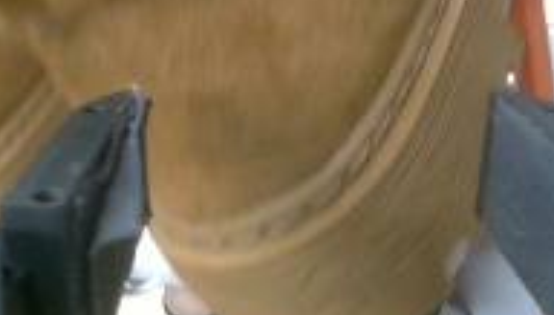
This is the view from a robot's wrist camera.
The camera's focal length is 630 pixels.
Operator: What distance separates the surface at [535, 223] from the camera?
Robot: 9.3 cm
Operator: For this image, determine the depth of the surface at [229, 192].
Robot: 17.9 cm
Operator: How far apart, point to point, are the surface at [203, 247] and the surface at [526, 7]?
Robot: 14.2 cm
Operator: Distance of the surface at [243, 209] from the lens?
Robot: 17.9 cm
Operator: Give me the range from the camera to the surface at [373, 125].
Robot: 17.0 cm
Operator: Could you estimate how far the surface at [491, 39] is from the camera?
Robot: 18.2 cm
